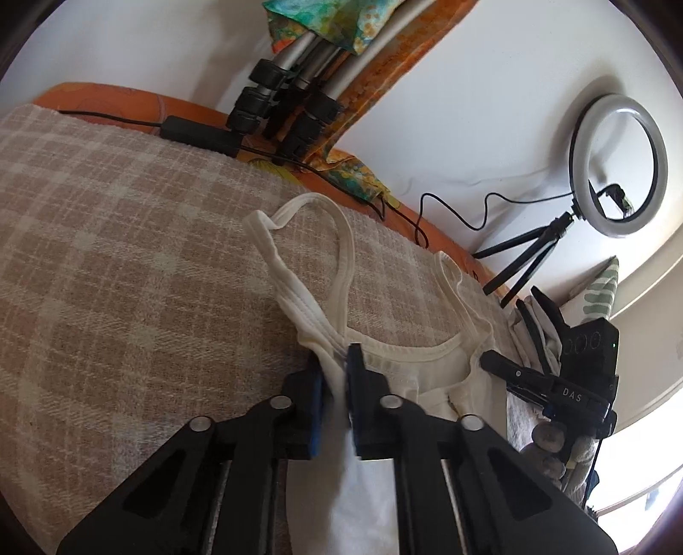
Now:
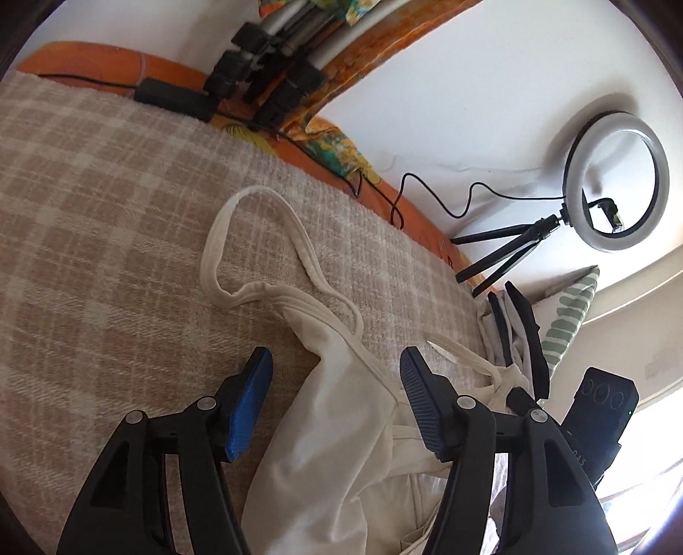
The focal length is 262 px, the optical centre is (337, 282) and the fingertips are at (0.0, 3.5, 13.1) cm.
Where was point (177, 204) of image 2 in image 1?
[218, 232]
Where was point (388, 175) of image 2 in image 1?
[407, 198]
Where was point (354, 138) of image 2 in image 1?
[370, 165]
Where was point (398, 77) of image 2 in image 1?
[405, 100]
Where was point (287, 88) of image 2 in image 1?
[306, 120]
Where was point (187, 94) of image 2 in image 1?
[211, 131]
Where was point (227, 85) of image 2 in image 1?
[249, 121]
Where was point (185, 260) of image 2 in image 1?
[231, 284]
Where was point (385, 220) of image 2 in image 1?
[411, 241]
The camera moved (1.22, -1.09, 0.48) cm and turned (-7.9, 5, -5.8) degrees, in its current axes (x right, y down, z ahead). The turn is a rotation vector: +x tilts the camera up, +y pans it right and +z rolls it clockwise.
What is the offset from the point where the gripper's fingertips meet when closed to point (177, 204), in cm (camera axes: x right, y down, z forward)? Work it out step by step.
Match in image 1: (218, 232)
Lens distortion: too large to triangulate
Depth ≈ 11.7 cm
Right of the camera ≈ -8.5 cm
Down from the camera ≈ -4.2 cm
From the fingertips = (right, down, depth) - fingertips = (-8.5, -4.2, 11.7) - (0.0, 3.5, 13.1) = (-8.5, -7.7, -1.4) cm
If I closed now, would that point be between the fingertips? no
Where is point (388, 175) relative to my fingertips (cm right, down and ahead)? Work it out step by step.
Match in image 1: (407, 198)
Lens distortion: too large to triangulate
Depth ≈ 31.5 cm
Right of the camera ≈ 6.7 cm
Down from the camera ≈ -13.9 cm
From the fingertips = (right, down, depth) - fingertips = (6.7, -13.9, 31.5) - (0.0, 3.5, 13.1) = (6.7, -17.4, 18.4) cm
If I closed now, would that point be between the fingertips? no
